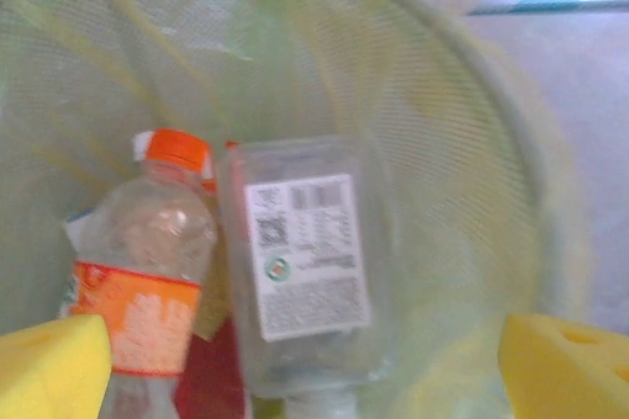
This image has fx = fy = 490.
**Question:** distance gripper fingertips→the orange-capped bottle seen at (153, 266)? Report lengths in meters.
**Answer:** 0.140

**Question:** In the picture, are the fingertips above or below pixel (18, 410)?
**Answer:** above

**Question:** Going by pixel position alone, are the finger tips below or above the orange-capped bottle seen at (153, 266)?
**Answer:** below

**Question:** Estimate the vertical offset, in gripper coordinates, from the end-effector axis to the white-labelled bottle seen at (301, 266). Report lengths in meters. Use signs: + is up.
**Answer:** -0.098

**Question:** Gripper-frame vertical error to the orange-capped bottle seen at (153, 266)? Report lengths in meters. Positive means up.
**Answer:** -0.066

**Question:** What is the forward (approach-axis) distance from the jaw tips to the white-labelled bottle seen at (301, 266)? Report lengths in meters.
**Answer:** 0.145

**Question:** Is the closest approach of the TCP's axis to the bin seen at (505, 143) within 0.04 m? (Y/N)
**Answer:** N

